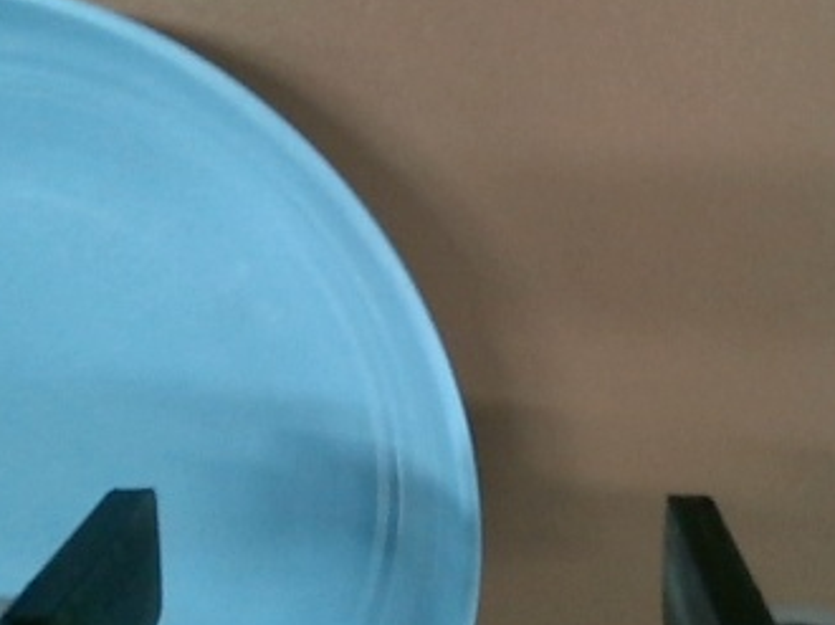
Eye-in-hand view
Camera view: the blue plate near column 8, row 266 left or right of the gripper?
left

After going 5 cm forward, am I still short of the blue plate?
no

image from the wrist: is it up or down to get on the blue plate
up

